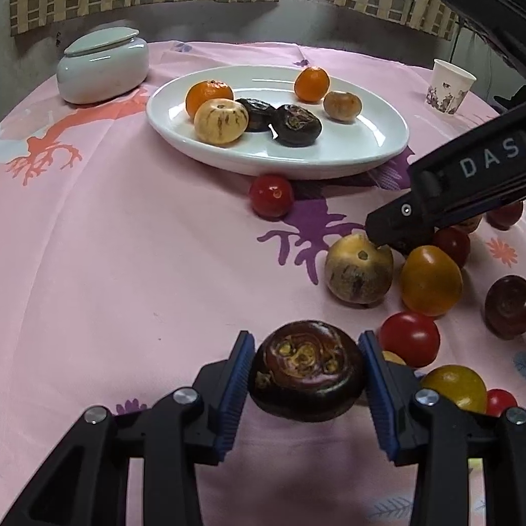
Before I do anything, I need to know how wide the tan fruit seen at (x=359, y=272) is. Somewhere near 3.8 cm.
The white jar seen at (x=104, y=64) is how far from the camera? Roughly 26.3 cm.
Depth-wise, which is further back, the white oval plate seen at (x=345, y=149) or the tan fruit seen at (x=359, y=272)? The white oval plate is the farther one.
